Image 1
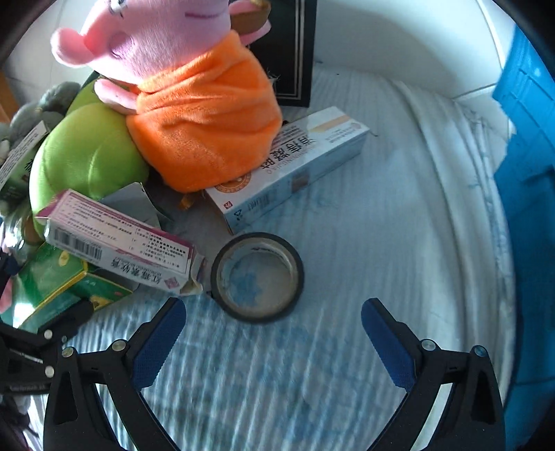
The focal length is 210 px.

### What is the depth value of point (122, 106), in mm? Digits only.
88

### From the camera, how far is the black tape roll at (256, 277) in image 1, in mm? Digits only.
134

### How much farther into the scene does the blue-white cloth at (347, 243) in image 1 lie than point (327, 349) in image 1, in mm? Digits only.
27

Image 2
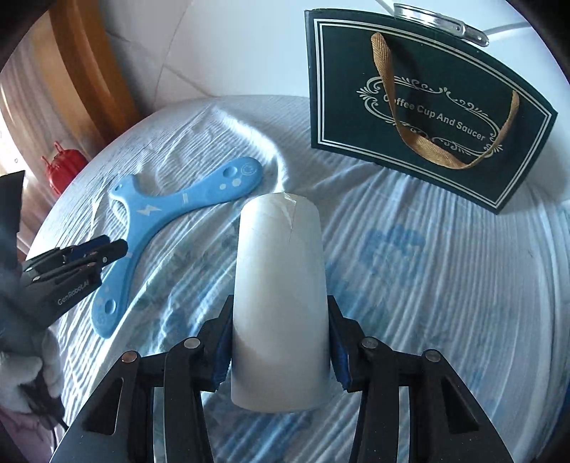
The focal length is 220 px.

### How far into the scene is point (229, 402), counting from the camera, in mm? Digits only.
133

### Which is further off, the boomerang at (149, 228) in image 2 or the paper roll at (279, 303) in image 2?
boomerang

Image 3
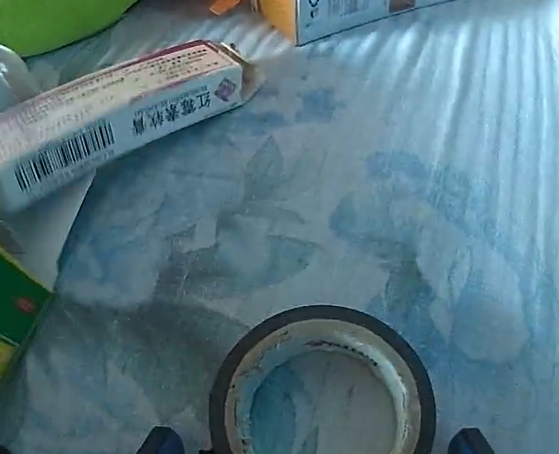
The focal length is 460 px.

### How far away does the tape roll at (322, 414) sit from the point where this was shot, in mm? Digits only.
129

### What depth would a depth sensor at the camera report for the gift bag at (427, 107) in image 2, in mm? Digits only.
142

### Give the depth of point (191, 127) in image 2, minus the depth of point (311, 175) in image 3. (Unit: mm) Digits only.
162

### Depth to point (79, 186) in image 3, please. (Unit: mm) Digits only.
173

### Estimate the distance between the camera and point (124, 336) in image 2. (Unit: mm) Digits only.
159

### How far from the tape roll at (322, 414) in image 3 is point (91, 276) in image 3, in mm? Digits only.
97

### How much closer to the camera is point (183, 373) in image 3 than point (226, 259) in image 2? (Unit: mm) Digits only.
53

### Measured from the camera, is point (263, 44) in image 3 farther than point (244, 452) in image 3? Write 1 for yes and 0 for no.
1

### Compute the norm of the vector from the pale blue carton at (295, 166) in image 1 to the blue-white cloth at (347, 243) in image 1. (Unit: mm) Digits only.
62

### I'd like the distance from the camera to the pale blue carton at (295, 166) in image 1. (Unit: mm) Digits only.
136

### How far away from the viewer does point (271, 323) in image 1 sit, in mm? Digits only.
122

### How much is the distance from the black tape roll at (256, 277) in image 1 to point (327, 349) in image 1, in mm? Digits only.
64

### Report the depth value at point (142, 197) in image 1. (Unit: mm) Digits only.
115

